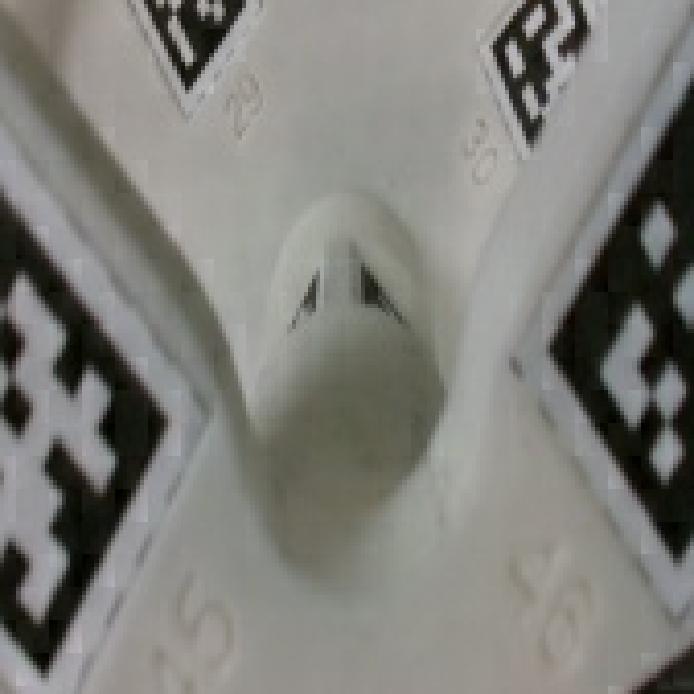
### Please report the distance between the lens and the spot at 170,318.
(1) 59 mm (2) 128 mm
(1) 59 mm

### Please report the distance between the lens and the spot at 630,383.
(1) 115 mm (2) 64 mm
(2) 64 mm

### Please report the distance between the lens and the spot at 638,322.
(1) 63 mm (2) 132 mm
(1) 63 mm

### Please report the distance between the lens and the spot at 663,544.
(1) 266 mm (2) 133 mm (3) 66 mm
(3) 66 mm

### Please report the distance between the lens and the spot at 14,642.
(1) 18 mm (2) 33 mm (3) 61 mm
(3) 61 mm

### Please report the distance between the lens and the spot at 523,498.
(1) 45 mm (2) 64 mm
(2) 64 mm

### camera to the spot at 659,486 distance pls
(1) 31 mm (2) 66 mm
(2) 66 mm

